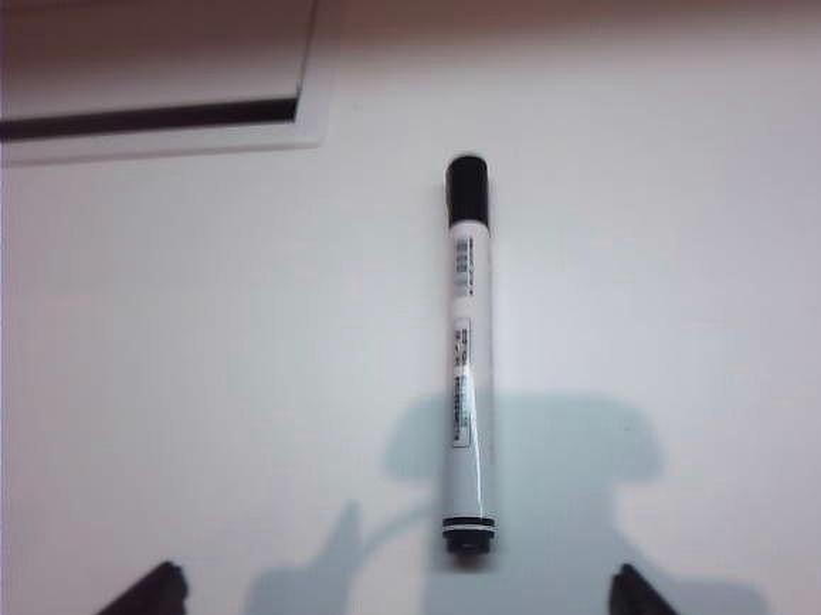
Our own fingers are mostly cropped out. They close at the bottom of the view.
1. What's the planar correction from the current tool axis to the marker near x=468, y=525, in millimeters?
9mm to the right, 63mm down.
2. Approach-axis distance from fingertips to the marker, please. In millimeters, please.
Approx. 70mm.
